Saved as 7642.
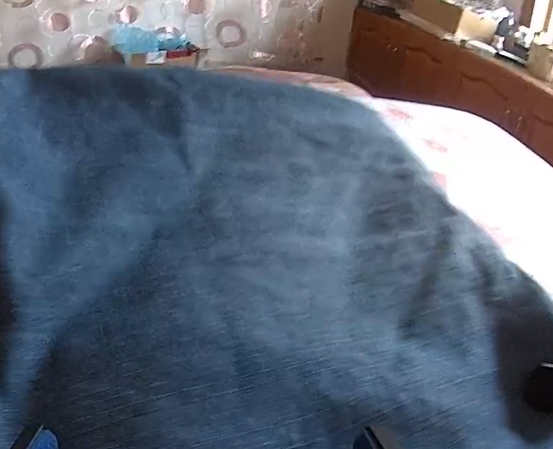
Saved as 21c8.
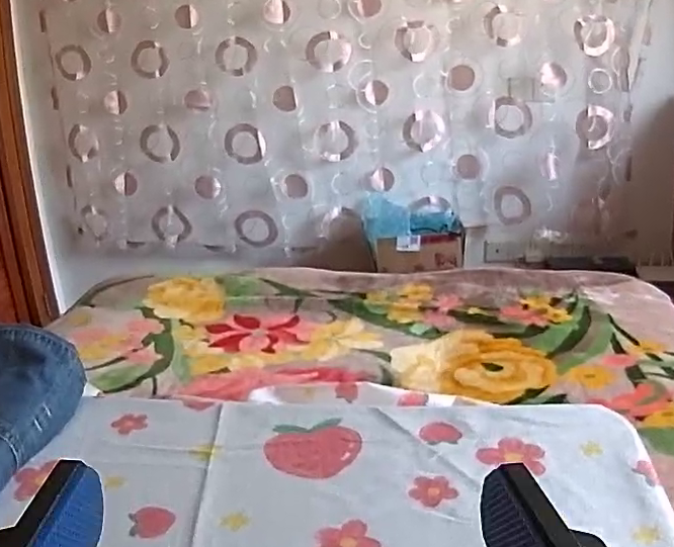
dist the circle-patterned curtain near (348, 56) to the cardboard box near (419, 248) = 27.1in
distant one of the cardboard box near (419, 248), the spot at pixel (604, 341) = the cardboard box near (419, 248)
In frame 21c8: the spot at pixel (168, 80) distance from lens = 82.8in
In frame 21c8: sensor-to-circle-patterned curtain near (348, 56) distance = 80.2in
